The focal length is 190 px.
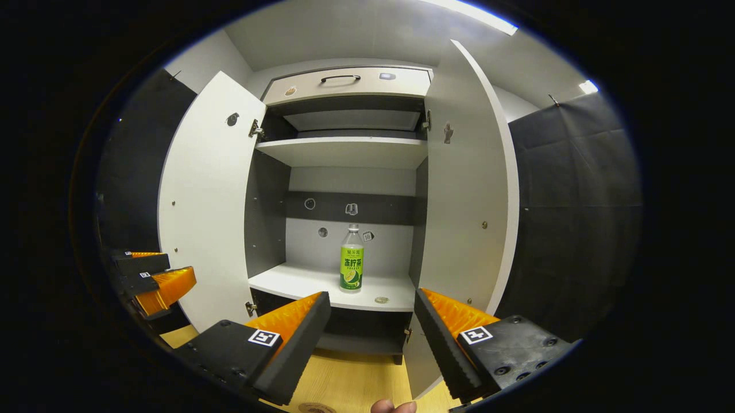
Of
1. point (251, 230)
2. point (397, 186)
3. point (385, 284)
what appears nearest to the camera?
point (251, 230)

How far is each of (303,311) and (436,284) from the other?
0.796 ft

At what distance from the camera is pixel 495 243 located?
0.14 m

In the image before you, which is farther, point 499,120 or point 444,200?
point 444,200

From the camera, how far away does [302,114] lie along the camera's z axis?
50.5cm

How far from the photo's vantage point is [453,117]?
22.9cm

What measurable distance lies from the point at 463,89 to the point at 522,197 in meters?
0.91

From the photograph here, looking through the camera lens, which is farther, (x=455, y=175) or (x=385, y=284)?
(x=385, y=284)

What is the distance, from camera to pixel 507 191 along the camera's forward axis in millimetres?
125

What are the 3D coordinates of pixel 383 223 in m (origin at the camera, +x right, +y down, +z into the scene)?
(0.055, 0.055, 0.684)

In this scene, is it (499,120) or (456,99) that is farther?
(456,99)

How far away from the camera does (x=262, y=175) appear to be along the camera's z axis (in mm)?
476

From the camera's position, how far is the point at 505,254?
12.3cm

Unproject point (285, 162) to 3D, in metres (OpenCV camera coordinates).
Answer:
(-0.301, -0.200, 0.592)

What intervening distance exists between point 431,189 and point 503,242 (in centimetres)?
26.2

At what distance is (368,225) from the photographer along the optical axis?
2.252ft

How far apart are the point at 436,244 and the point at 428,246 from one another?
0.155 ft

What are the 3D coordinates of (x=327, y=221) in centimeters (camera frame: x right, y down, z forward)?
(-15.8, 4.4, 69.0)

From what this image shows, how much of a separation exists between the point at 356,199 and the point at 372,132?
31.0cm

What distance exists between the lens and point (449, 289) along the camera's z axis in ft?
0.73

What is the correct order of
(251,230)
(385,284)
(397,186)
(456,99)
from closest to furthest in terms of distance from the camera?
(456,99) < (251,230) < (385,284) < (397,186)

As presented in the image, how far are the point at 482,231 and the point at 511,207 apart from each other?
0.05 metres

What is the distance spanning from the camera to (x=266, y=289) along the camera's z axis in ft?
1.32
